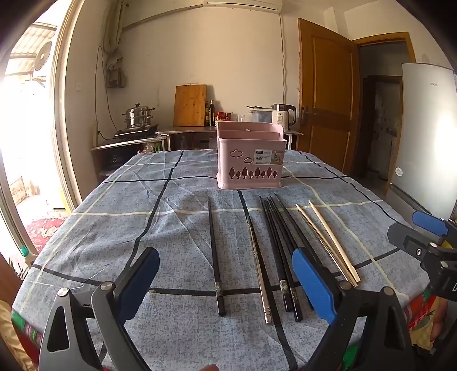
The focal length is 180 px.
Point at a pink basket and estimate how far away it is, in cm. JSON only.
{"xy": [250, 155], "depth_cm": 35.8}
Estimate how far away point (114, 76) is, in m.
1.191
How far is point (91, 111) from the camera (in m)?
1.059
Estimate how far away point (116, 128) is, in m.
1.527
